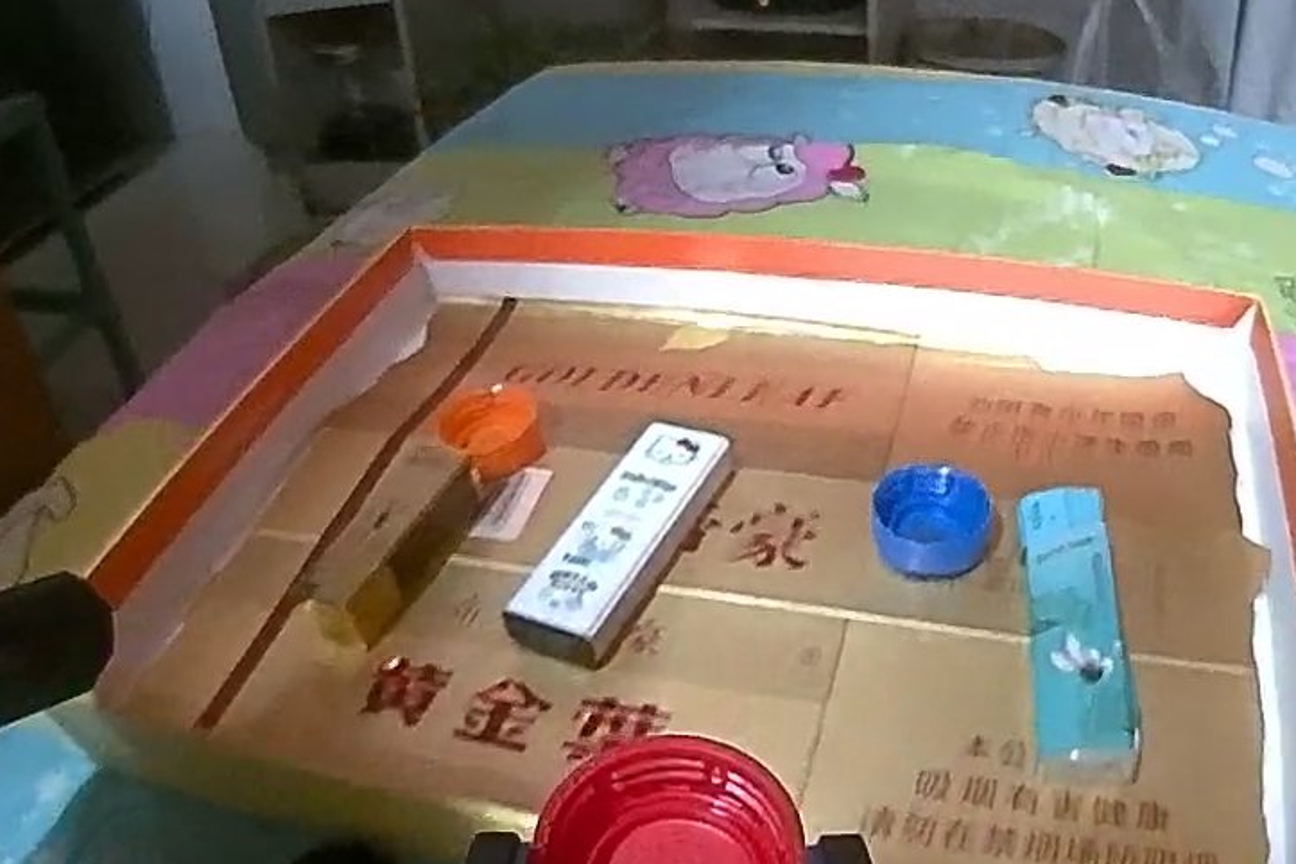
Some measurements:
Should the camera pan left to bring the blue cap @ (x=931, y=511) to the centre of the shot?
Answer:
no
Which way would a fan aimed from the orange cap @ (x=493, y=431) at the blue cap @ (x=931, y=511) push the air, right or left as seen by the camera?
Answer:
right
